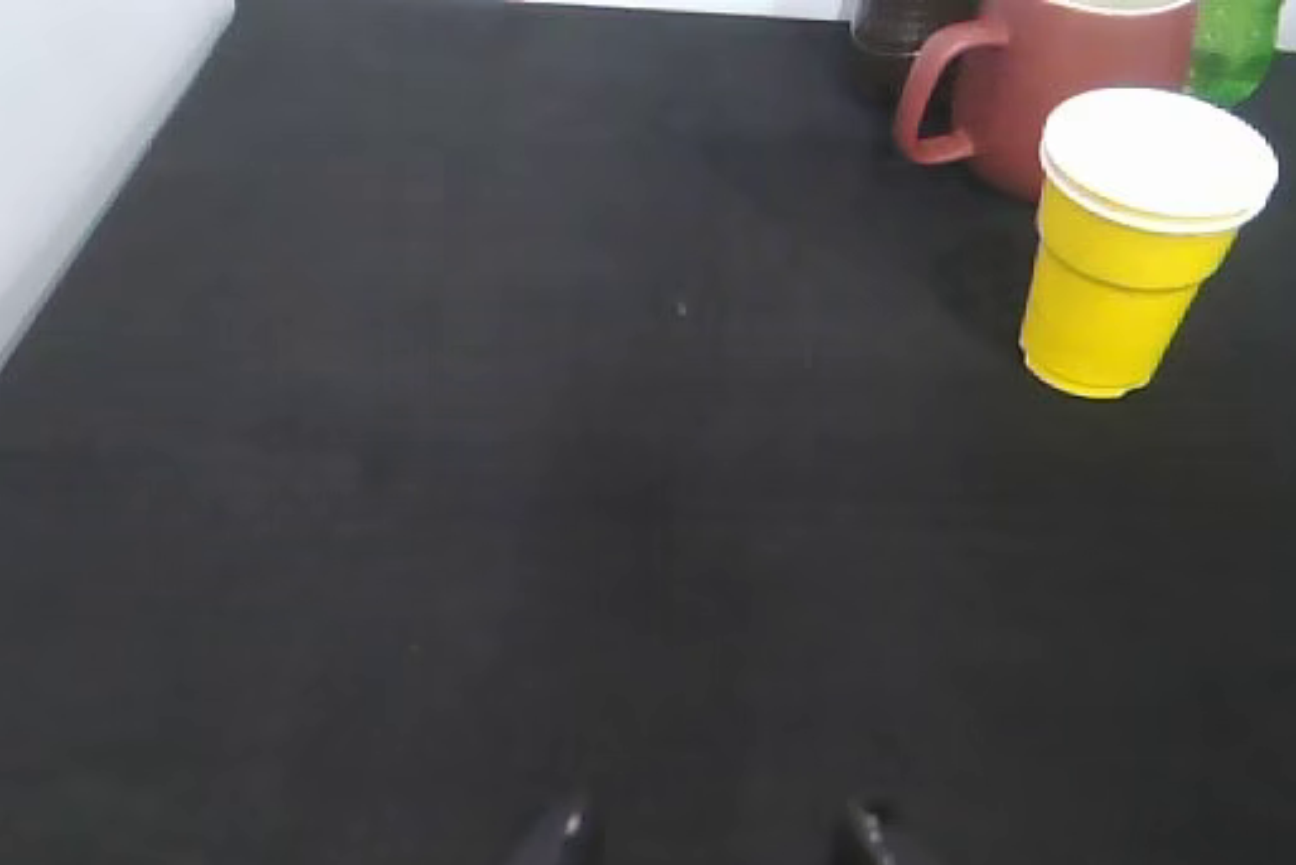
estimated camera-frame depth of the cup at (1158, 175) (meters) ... 0.39
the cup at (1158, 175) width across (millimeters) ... 58
